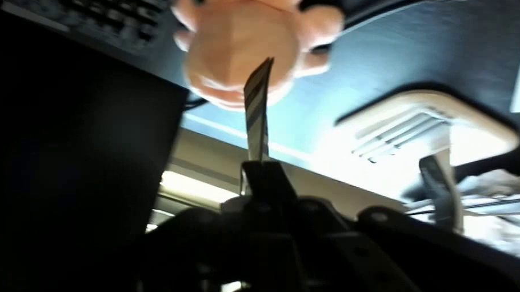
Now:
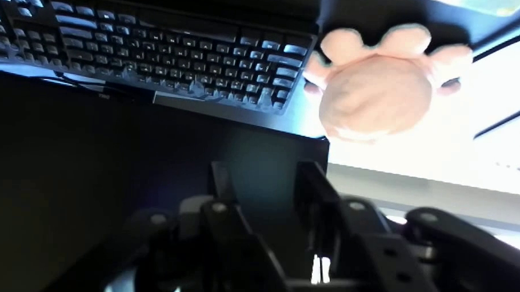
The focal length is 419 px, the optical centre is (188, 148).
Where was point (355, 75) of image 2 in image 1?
[227, 17]
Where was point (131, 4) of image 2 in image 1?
out of view
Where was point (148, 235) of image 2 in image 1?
on the gripper
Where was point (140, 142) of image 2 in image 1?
out of view
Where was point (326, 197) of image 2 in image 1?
on the gripper
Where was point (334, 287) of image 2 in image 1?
on the gripper
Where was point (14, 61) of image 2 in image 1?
out of view
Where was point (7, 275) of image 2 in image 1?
out of view
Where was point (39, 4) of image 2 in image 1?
out of view
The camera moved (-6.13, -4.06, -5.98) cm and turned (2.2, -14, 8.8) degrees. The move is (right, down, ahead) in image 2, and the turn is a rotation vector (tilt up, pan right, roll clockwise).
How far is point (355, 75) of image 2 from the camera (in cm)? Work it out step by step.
Same point in image 1: (227, 17)
Lens distortion: small
With the camera's turn undone = (227, 17) rotated by (-2.2, 14, -8.8) degrees = (313, 16)
Disparity in y = 16 - 75 = -59 px
Pixels from centre = 16 - 148 = -132 px
Depth = (focal length * move down - pixels from centre * move ahead) / disparity = (419 * (-4.06) - (-132) * (-5.98)) / (-59) = (-1701.14 - 789.36) / (-59) = -2490.5 / (-59) = 42.2 cm
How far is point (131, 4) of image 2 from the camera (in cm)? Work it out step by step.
Same point in image 1: out of view, so can't triangulate
Depth by eye ≈ 40.7 cm
